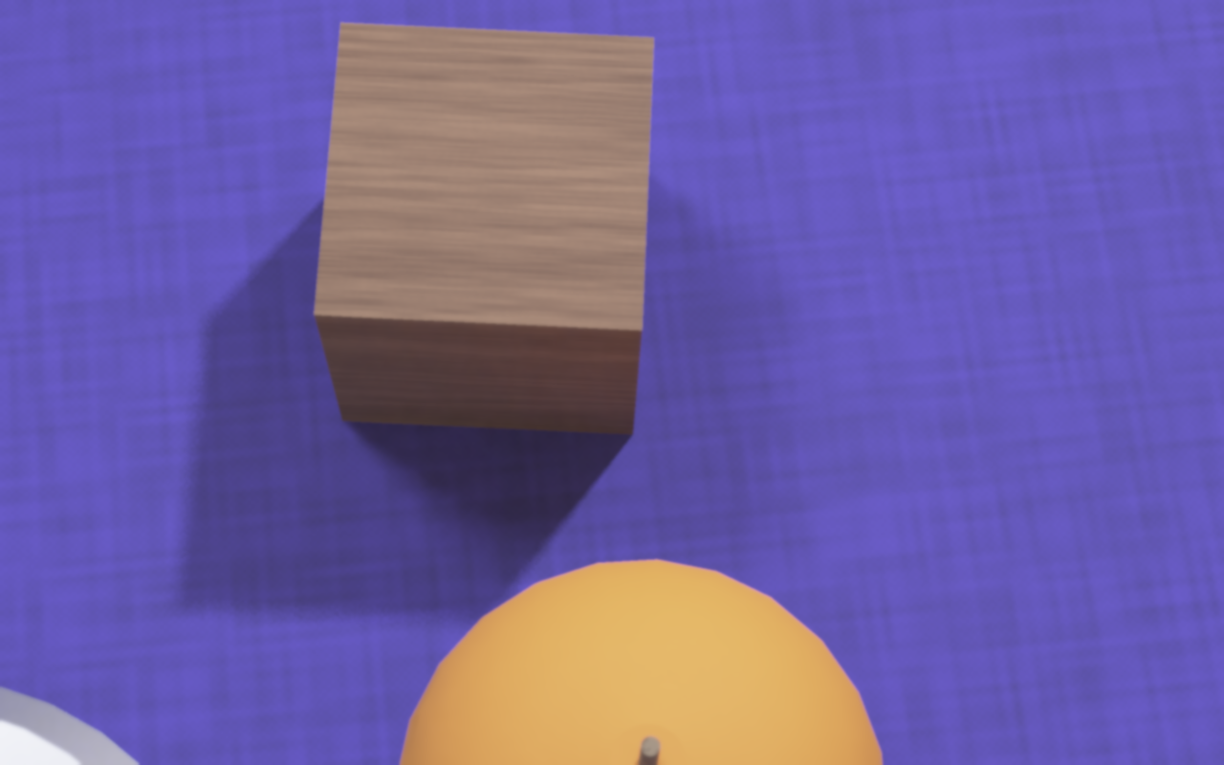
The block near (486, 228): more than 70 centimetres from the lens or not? No.
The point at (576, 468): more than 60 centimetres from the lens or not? No.
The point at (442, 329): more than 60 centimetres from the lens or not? No.
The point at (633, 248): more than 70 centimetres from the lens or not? No.
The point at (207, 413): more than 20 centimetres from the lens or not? Yes.
